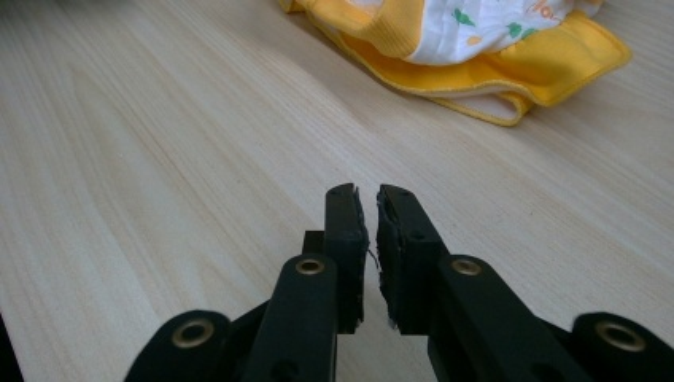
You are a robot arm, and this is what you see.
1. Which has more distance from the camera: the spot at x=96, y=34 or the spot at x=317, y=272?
The spot at x=96, y=34
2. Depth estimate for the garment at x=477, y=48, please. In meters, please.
0.155 m
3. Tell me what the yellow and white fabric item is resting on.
It is resting on a light surface with a wood-grain pattern.
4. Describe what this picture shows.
A black two-fingered gripper points across a pale wood-grain surface toward a yellow and white piece of fabric, likely a garment, with a colorful print.
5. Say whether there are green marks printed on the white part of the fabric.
Yes, there are.
